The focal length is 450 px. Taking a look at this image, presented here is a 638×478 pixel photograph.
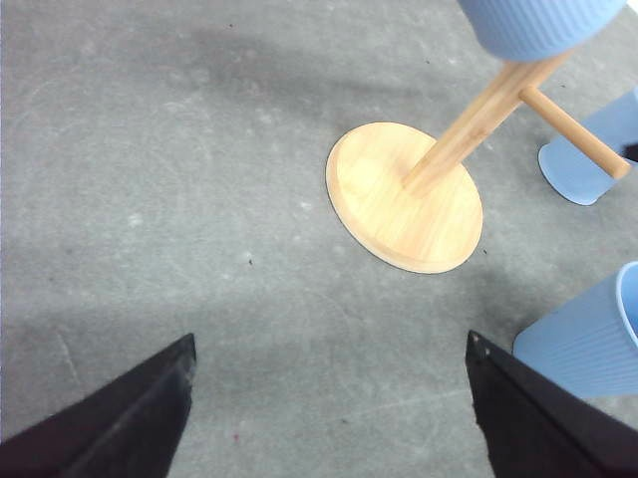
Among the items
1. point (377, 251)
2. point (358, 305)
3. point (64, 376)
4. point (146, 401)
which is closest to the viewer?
point (146, 401)

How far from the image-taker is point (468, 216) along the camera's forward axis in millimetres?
407

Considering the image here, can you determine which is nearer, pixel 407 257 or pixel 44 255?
pixel 44 255

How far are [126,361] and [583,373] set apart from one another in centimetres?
28.9

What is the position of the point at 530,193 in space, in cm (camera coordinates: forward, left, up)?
(48.3, -21.1, 4.8)

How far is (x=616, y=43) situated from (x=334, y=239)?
73.1 cm

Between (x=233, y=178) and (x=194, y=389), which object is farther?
(x=233, y=178)

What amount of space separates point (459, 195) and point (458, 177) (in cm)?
2.1

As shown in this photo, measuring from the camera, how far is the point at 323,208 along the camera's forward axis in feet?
1.208

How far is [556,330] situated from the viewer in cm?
32.6

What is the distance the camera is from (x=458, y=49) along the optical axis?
22.56 inches

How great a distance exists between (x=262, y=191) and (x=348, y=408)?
0.562 feet

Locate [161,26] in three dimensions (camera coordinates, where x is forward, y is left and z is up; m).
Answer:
(0.397, 0.148, 0.185)

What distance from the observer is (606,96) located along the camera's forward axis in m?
0.663

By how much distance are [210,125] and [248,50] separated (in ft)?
0.348

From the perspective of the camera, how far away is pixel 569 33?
0.650ft

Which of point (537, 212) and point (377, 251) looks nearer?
point (377, 251)

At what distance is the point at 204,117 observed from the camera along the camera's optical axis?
1.205 feet

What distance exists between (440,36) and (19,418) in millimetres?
569

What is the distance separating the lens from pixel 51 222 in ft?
0.921

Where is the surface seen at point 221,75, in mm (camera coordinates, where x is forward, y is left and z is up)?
(397, 96, 143)

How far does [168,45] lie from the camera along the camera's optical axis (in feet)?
1.279

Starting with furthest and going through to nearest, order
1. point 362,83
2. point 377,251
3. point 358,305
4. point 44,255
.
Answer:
point 362,83 > point 377,251 > point 358,305 > point 44,255
